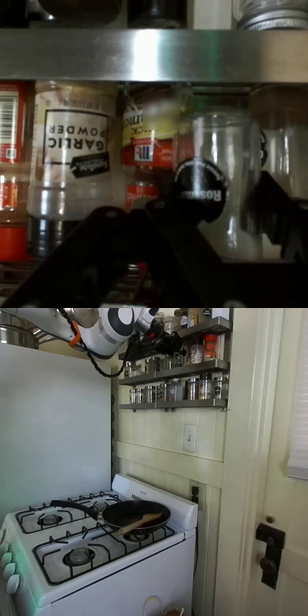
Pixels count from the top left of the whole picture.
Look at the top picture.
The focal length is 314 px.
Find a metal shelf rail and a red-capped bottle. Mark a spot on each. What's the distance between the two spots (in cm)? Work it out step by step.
Metal shelf rail: pixel (49, 55), depth ~ 14.9 cm
Red-capped bottle: pixel (4, 240), depth ~ 17.9 cm
Difference across the image ~ 10.2 cm
Depth difference = 17.9 - 14.9 = 3.0 cm
Straight-line distance = sqrt(difference across the image**2 + depth difference**2) = sqrt(10.2**2 + 3.0**2) = 10.6 cm
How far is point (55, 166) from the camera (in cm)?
15.4
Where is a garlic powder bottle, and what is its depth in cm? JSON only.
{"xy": [72, 128], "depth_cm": 15.6}
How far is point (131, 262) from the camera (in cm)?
12.0
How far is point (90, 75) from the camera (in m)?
0.147
